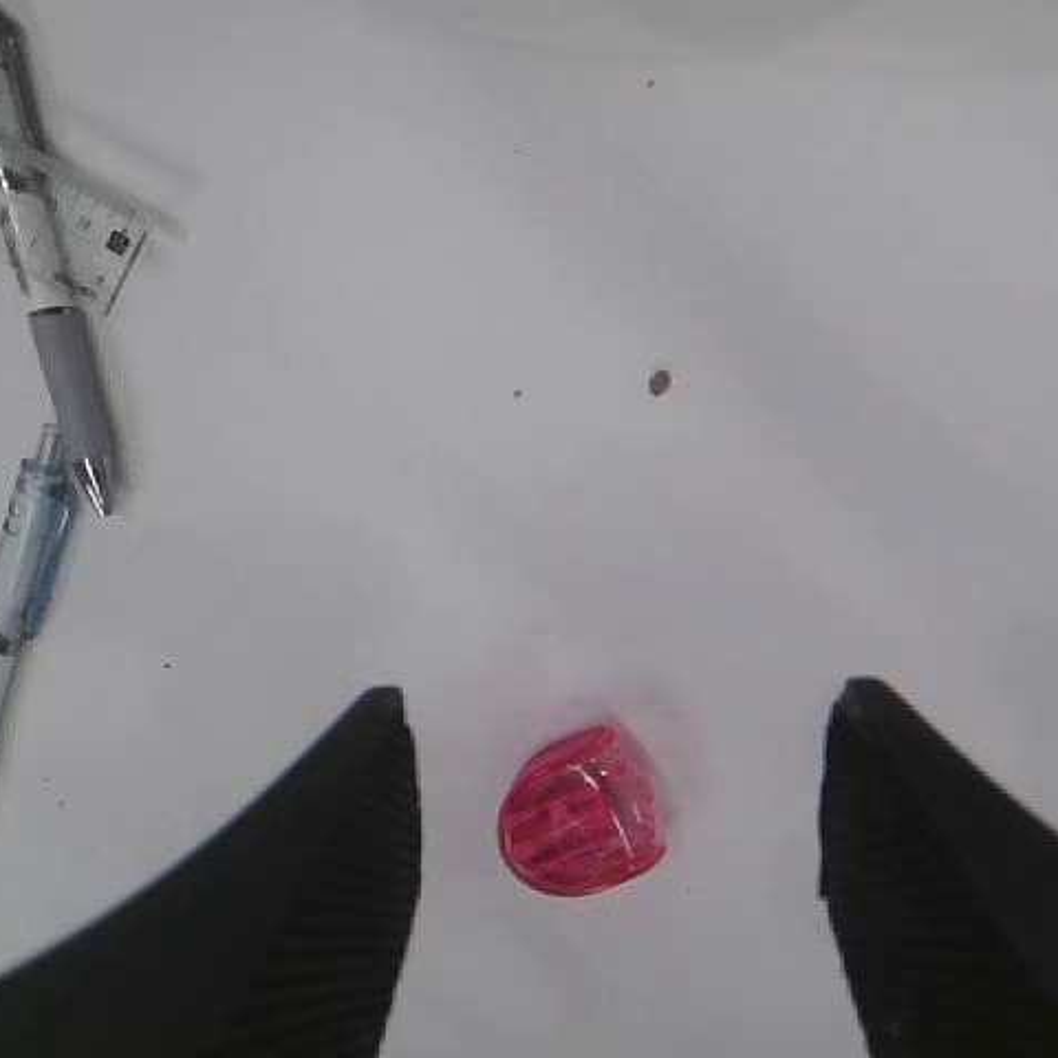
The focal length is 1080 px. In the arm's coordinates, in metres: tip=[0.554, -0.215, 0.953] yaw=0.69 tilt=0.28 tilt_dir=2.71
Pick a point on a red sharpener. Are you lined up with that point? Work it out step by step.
Red sharpener: at (583, 812)
Going straight down, the gripper lands at: (679, 475)
Gap right in the image ≈ -0.023 m
Gap up in the image ≈ -0.085 m
Image right, in the arm's axes = (cos(yaw), sin(yaw)) = (cos(0.69), sin(0.69)) = (0.771, 0.637)
Image up, in the arm's axes = (-sin(yaw), cos(yaw)) = (-0.637, 0.771)
Move = gap right * image right + gap up * image up = -0.023 * (0.771, 0.637) + (-0.085) * (-0.637, 0.771) = (0.036, -0.080) m
Goal = tip + move = (0.554, -0.215) + (0.036, -0.080) = (0.590, -0.295) m
Length of the move = sqrt(0.036^2 + (-0.080)^2) = 0.088 m
Lined up (within 0.02 m)? 0.088 >= 0.02, so no
